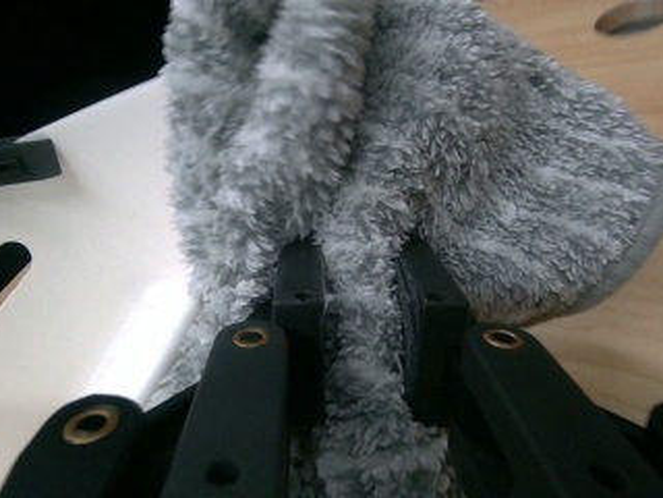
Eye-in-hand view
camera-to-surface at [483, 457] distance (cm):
7
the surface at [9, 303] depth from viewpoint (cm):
28
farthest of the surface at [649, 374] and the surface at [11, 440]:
surface at [11, 440]
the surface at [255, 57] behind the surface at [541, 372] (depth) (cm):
4
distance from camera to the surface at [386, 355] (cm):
9
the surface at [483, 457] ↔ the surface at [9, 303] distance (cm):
31
